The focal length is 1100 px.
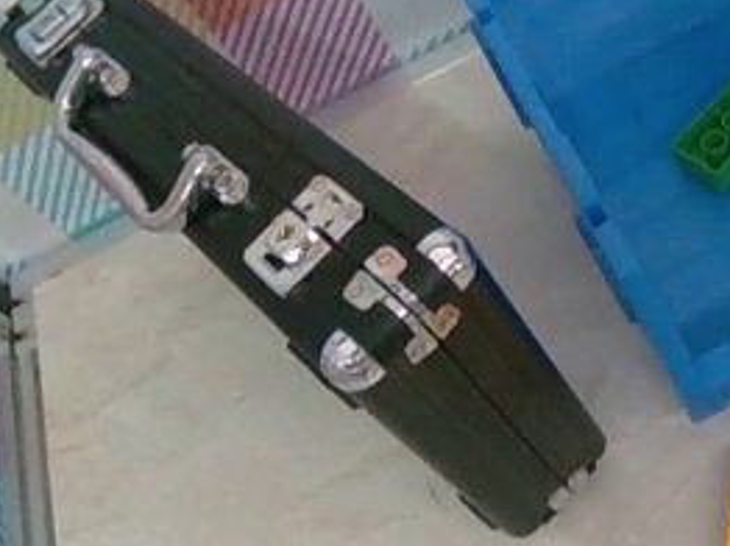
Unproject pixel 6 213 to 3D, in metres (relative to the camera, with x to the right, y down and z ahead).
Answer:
(-0.240, -0.041, 0.744)

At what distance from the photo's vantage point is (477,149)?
25.35 inches

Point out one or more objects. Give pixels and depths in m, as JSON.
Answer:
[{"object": "black case", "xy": [341, 293], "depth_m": 0.361}]

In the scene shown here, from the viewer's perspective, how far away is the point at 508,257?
599 mm

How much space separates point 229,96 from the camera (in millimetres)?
428

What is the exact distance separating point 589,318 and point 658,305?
11.6 centimetres

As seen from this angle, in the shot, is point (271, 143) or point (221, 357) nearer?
point (271, 143)

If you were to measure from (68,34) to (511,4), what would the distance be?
0.223 metres

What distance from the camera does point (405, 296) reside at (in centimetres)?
35.1

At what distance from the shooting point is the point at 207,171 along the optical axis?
397 mm

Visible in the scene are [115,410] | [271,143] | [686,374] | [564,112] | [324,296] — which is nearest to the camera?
[324,296]

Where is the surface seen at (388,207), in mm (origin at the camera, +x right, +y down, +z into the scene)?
(8, -22, 371)

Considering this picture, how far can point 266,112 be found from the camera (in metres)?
0.415

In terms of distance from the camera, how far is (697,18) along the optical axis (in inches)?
23.68

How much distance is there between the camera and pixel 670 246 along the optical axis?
555 millimetres

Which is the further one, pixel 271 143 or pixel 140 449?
pixel 140 449

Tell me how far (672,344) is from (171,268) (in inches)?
14.07

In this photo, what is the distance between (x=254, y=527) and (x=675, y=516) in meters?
0.221
